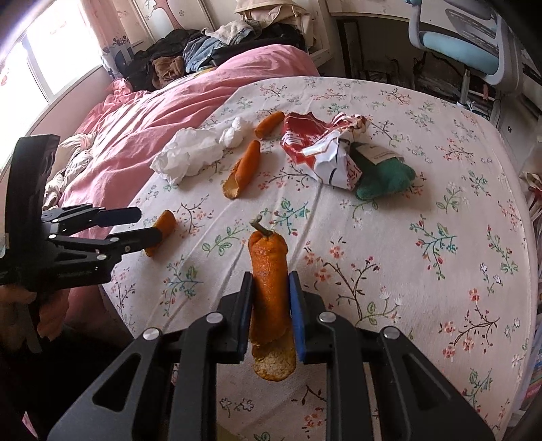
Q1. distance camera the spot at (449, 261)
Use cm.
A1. 11.1 cm

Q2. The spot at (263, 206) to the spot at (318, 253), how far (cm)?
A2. 6.8 cm

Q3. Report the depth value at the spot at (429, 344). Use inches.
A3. 3.4 in

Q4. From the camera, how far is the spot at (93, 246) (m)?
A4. 0.112 m

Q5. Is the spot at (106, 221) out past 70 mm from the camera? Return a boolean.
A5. True

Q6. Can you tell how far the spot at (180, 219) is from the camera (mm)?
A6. 206 mm

